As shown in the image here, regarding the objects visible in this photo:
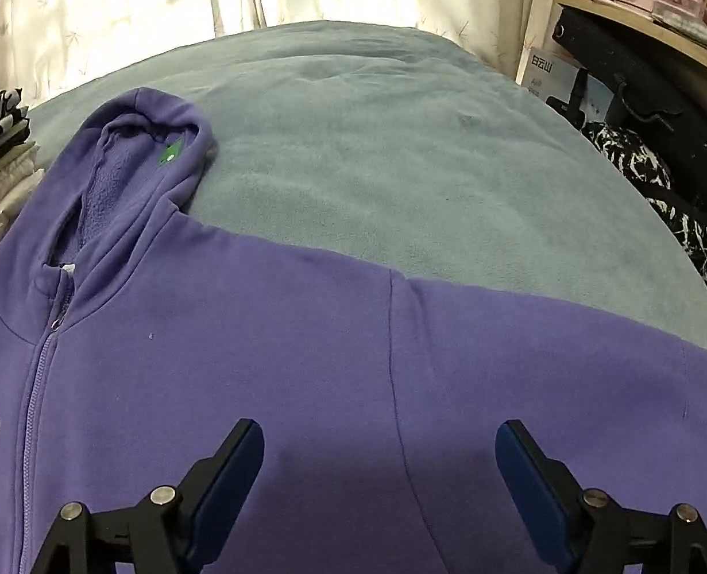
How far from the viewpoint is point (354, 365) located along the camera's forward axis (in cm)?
17.3

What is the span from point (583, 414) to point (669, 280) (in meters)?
0.198

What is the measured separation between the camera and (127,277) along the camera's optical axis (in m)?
0.208

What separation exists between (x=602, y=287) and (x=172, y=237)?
312mm

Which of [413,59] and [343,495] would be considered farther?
[413,59]

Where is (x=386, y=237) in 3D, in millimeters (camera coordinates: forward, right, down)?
(243, 23, -35)

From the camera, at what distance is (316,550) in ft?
0.375

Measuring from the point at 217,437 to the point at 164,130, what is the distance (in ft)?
1.171

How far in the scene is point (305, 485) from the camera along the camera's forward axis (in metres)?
0.133

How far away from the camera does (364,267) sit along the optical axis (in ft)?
0.712

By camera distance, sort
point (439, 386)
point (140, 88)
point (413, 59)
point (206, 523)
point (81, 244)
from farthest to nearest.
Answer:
1. point (413, 59)
2. point (140, 88)
3. point (81, 244)
4. point (439, 386)
5. point (206, 523)

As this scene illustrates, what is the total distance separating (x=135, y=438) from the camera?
14.3 centimetres

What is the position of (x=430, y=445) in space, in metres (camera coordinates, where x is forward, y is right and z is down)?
(0.146, 0.035, 0.072)

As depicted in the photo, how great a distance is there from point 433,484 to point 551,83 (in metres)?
1.118

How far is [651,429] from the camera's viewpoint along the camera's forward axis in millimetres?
145

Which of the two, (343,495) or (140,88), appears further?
(140,88)

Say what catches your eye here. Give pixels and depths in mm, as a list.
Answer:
- purple zip hoodie (274,357): 175 mm
- grey-blue bed (378,133): 347 mm

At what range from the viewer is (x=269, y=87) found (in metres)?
0.439
